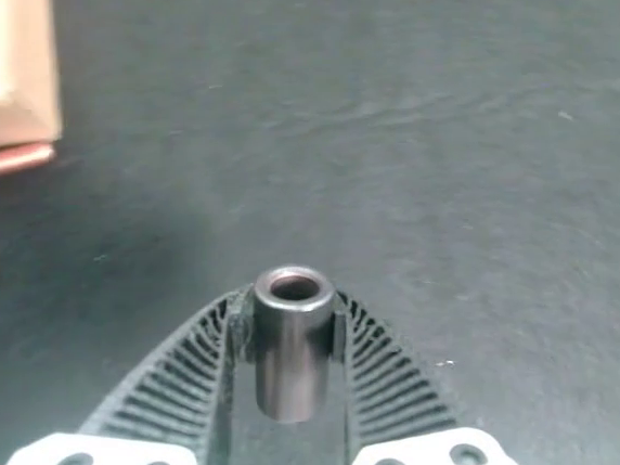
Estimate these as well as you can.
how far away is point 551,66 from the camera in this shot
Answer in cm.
About 23.9 cm

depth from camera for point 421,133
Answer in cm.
About 22.7 cm

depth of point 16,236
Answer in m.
About 0.205 m

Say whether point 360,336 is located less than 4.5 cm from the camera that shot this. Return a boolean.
False

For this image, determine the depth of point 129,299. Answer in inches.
About 8.0 in

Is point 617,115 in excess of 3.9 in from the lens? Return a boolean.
True

